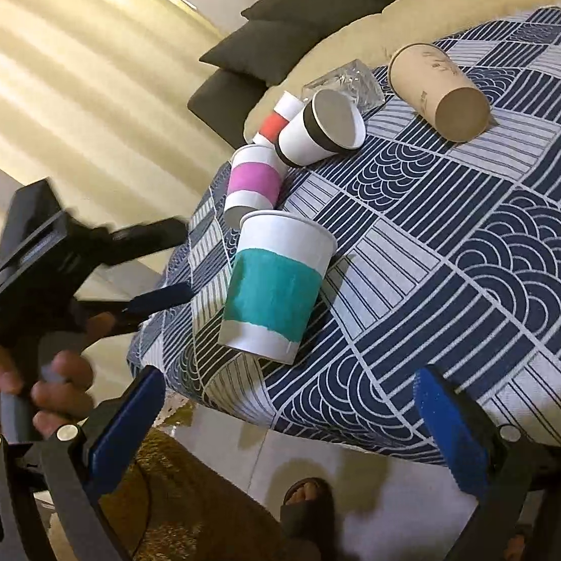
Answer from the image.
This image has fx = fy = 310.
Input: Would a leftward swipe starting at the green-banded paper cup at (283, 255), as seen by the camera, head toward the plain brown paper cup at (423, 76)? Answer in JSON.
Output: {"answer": "no"}
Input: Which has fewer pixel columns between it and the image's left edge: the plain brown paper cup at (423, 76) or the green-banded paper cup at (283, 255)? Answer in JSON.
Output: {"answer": "the green-banded paper cup"}
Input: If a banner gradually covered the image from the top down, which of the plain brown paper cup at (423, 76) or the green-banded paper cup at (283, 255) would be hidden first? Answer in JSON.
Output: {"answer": "the plain brown paper cup"}
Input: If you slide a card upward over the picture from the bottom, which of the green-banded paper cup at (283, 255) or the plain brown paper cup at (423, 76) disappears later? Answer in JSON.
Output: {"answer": "the plain brown paper cup"}
